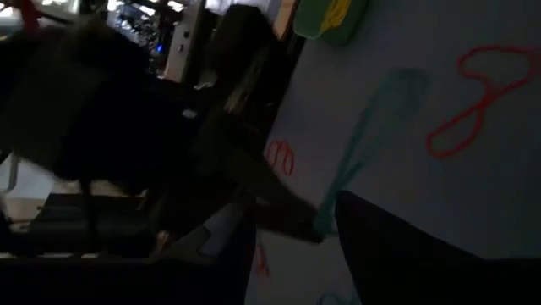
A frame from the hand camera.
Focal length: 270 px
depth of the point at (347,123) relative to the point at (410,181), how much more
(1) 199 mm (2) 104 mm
2
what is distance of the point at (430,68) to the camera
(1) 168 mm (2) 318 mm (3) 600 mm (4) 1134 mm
2
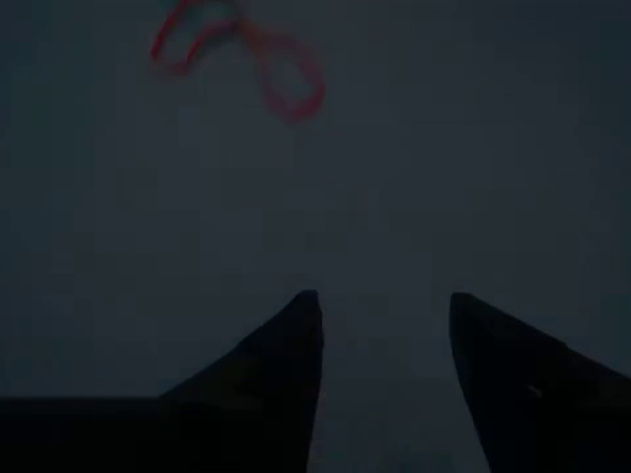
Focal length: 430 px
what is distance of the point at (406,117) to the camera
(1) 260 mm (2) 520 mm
1
